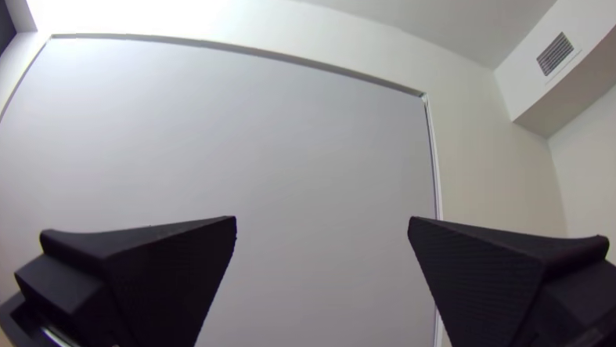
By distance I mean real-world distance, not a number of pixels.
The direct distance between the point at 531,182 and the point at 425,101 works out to 76.6 cm.
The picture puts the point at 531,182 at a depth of 103.9 cm.
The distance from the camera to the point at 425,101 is 100.8 cm.
